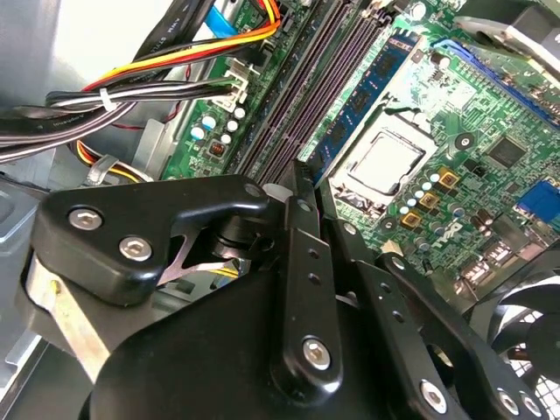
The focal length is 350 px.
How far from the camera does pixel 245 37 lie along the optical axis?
14.5cm

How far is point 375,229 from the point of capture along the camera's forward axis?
0.835 feet

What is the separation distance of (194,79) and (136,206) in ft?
0.420

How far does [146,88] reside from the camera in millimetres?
143

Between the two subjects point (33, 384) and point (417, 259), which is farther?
point (417, 259)

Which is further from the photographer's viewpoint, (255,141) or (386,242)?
(386,242)

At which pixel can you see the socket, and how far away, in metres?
[386, 162], 0.217 metres

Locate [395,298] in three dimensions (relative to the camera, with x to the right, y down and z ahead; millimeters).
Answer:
(32, 25, 94)

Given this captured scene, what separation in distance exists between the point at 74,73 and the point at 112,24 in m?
0.041

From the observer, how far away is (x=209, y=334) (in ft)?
0.223

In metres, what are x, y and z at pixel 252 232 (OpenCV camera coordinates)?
(-0.009, 0.008, 0.115)

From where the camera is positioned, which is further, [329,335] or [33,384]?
[33,384]

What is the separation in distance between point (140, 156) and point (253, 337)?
0.181 metres

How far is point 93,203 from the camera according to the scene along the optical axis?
78 mm

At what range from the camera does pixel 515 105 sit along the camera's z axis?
0.204 m

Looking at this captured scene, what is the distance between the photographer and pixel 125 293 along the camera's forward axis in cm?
7.0

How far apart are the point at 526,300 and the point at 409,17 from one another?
7.00 inches

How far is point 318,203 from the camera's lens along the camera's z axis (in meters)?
0.149
